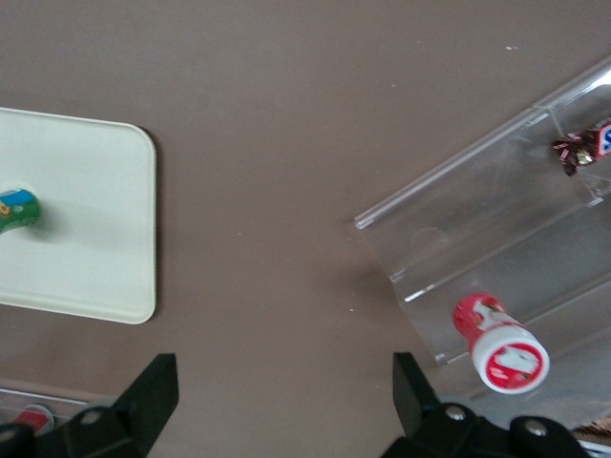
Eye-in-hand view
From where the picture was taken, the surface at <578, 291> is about 447 mm away.
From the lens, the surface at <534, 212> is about 425 mm away.
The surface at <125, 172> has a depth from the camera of 450 mm.
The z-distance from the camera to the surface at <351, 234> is 451 mm.
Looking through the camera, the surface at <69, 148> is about 447 mm away.
